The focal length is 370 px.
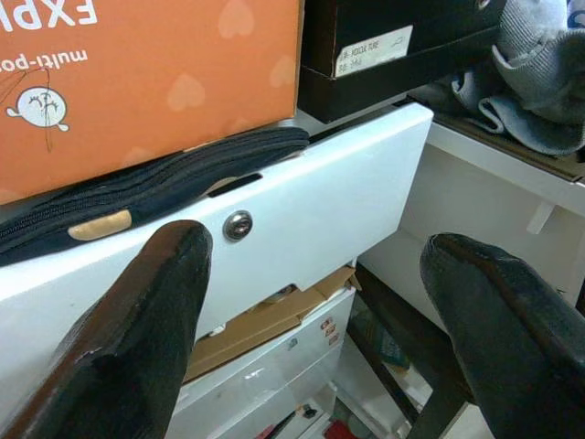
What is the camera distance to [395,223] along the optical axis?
401 mm

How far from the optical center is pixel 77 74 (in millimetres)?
152

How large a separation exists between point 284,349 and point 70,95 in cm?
40.5

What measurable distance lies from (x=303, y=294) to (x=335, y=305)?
85 mm

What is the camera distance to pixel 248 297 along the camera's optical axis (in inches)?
11.81

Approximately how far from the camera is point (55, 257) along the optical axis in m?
0.186

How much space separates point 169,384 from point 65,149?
140 millimetres

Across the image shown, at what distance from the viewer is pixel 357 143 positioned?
0.278 meters

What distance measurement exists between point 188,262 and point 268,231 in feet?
0.599

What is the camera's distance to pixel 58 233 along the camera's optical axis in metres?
0.181

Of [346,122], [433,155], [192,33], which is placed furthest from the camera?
[433,155]

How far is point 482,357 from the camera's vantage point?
74 millimetres

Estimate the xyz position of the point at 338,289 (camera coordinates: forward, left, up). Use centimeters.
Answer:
(49.7, -5.8, -8.7)

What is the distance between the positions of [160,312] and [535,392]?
0.065 meters

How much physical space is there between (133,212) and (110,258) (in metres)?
0.027

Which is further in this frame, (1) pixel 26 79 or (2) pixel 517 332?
(1) pixel 26 79

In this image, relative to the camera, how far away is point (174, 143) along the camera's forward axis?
0.199 meters

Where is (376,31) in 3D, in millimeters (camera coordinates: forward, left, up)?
(218, -48, 116)

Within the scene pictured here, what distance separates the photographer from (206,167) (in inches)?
7.94

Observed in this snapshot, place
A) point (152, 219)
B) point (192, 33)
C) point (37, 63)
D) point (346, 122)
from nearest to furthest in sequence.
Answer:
1. point (37, 63)
2. point (192, 33)
3. point (152, 219)
4. point (346, 122)

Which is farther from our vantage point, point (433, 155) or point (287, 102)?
point (433, 155)

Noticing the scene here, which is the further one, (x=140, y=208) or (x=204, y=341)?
(x=204, y=341)

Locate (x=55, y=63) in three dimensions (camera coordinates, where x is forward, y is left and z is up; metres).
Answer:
(0.145, 0.096, 0.065)
